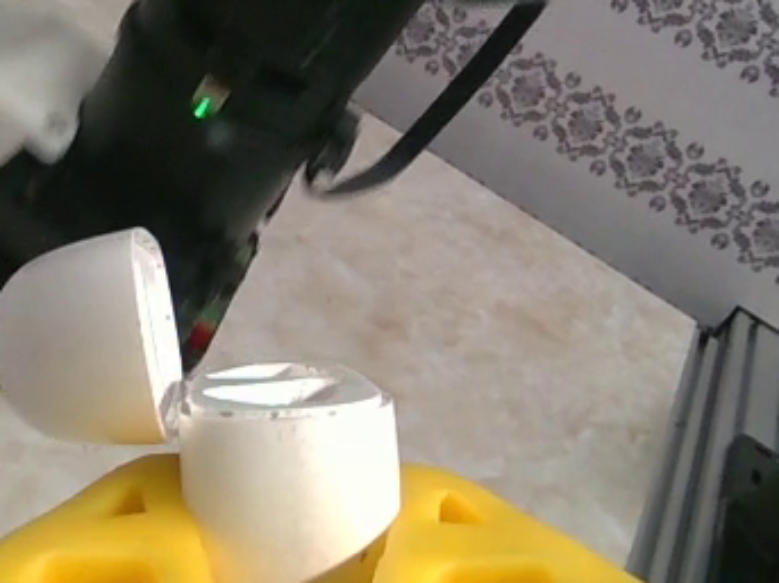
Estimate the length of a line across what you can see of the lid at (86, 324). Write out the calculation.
True size ≈ 2.0 cm
Endpoints: (86, 241), (86, 441)
Size in pixels = 441 - 241 = 200 px
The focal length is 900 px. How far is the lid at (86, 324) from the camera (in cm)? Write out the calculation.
Depth = focal length * true size / size in pixels = 900 * 2.0 / 200 = 9.0 cm
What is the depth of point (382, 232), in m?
0.641
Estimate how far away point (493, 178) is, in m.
0.850
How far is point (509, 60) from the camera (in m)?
0.814
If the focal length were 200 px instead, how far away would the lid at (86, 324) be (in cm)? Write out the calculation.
Depth = focal length * true size / size in pixels = 200 * 2.0 / 200 = 2.0 cm
